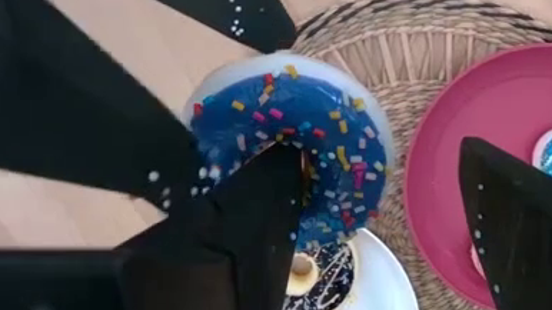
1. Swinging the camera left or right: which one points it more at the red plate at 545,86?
right
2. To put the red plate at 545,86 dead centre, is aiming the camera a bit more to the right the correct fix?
yes
